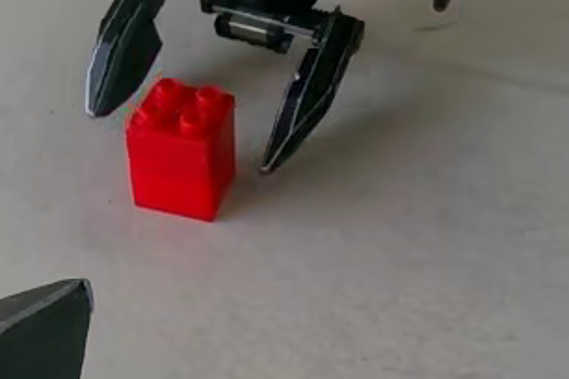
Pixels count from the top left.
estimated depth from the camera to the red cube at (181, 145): 0.259m.
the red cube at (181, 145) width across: 0.042m.
